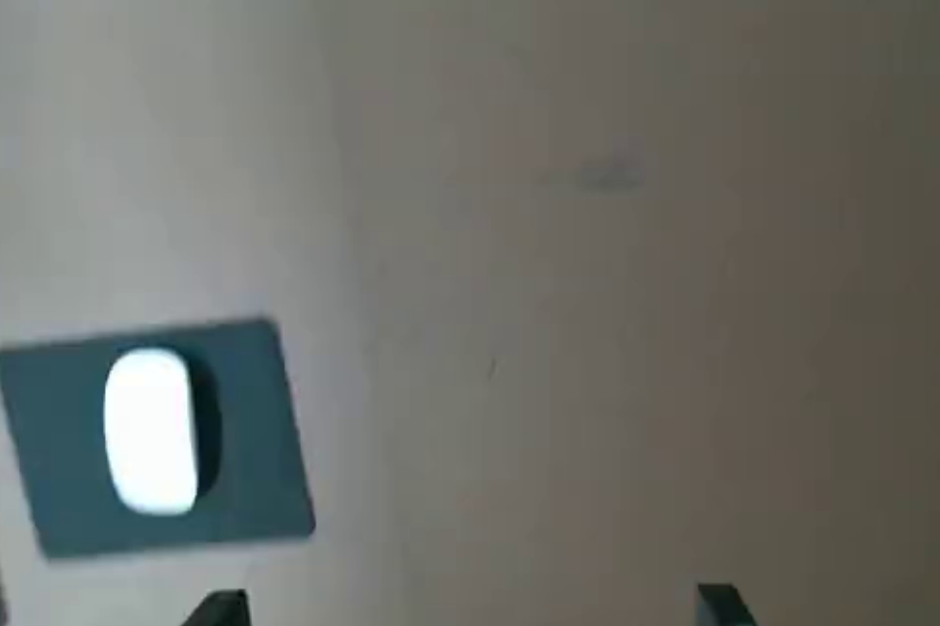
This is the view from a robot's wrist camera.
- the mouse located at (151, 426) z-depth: 51 cm.
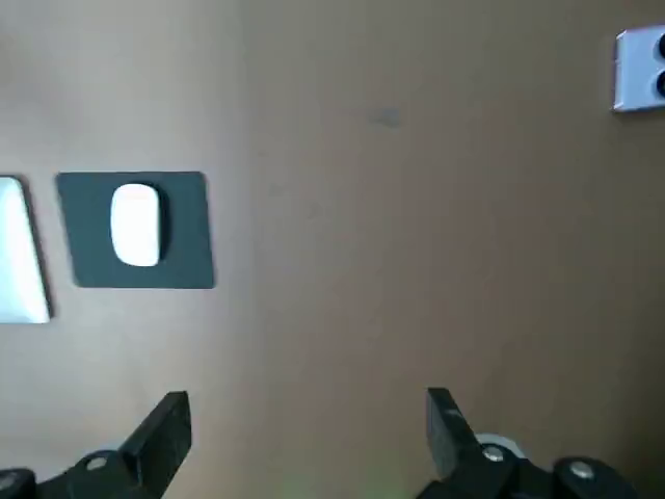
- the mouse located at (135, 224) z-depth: 53 cm.
